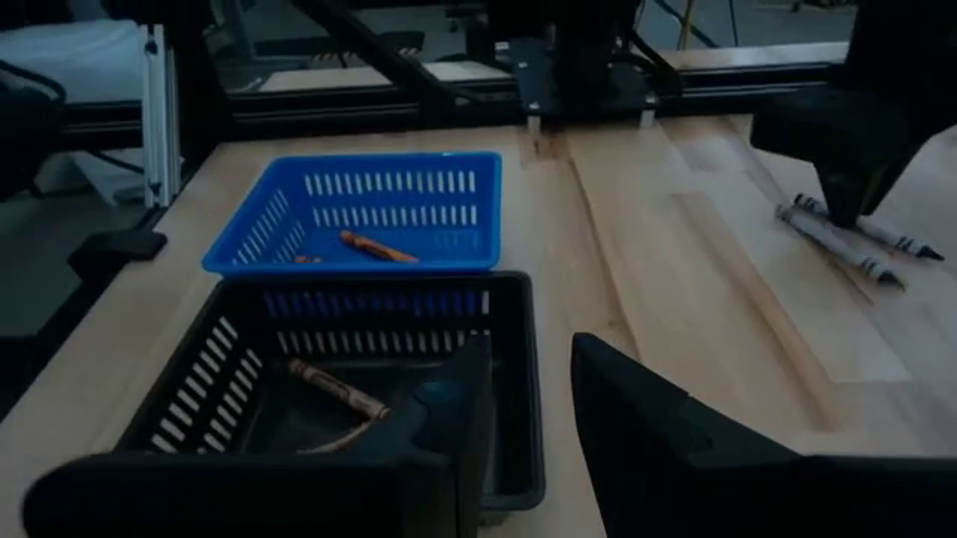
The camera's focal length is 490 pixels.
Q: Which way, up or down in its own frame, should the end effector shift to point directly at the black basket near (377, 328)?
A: down
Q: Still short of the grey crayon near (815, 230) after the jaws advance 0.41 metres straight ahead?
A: no
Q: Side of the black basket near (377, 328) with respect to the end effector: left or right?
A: left
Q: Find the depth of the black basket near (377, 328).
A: approx. 0.252 metres
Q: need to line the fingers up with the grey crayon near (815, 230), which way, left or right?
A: right
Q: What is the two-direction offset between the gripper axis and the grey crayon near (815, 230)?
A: 0.215 metres to the right; 0.034 metres down
